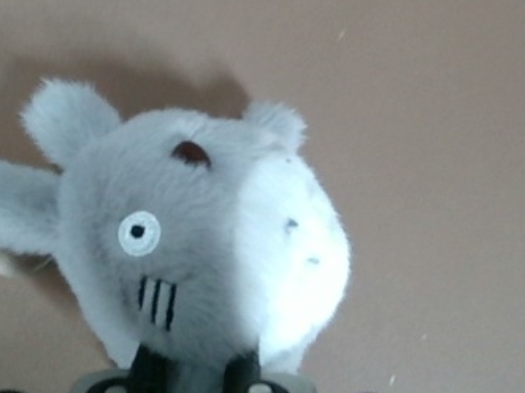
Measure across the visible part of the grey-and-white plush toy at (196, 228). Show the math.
True span: about 6.2 cm
Edges: (82, 315), (299, 151)
Span in pixels = sqrt((299 - 82)^2 + (315 - 151)^2) = 272 px
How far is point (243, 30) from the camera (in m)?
0.205
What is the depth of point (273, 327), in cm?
13.0
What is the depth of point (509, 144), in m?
0.273
